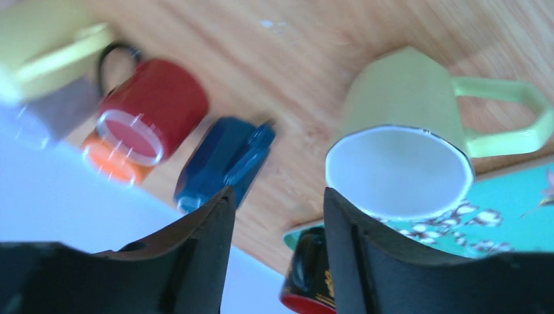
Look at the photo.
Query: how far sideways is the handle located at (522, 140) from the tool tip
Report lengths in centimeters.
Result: Right 11.8 centimeters
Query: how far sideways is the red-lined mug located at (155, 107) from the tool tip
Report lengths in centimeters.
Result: Left 12.1 centimeters
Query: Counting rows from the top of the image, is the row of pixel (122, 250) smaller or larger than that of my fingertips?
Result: Larger
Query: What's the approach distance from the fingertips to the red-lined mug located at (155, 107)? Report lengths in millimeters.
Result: 128 millimeters
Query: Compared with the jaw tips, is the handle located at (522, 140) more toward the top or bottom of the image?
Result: Top
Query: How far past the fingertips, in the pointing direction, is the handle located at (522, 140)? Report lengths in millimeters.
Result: 13 millimeters
